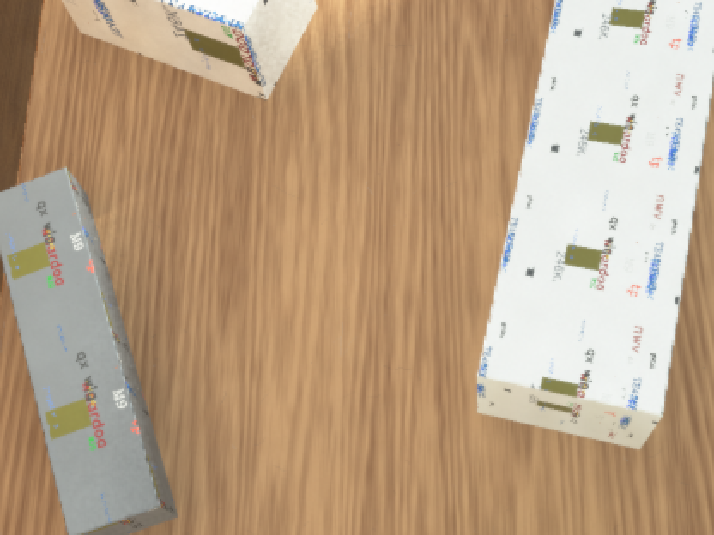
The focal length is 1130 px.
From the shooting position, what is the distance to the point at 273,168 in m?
0.621

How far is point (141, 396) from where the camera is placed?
0.575 metres

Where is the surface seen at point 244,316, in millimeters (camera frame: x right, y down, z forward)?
(-59, 26, 594)

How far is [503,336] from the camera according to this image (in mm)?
504

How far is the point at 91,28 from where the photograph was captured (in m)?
0.649

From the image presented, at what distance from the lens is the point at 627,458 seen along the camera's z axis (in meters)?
0.553

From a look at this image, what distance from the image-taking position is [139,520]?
1.770 feet

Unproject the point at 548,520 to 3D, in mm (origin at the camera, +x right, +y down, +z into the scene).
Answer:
(87, 117, 547)

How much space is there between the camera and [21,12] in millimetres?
1165

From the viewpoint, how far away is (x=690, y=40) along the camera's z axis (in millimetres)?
543

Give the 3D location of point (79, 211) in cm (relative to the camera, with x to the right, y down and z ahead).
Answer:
(-14.6, -2.9, 58.7)

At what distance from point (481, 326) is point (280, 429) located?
113 millimetres

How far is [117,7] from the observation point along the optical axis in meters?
0.605
